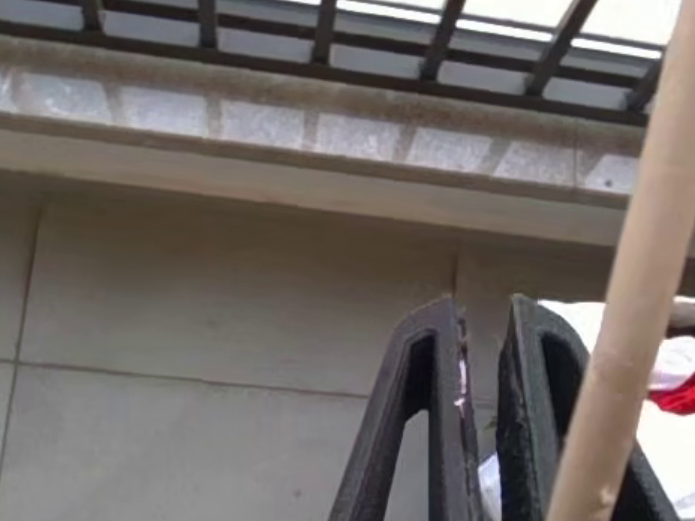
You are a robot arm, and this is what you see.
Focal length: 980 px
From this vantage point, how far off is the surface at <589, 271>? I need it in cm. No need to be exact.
Roughly 141 centimeters from the viewpoint.

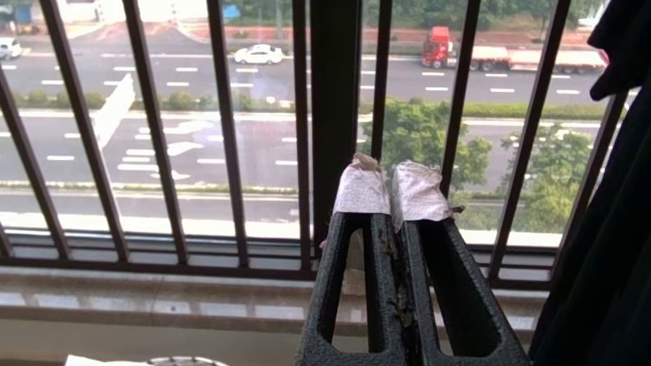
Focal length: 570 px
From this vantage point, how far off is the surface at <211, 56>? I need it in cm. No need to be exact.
Roughly 93 centimeters from the viewpoint.

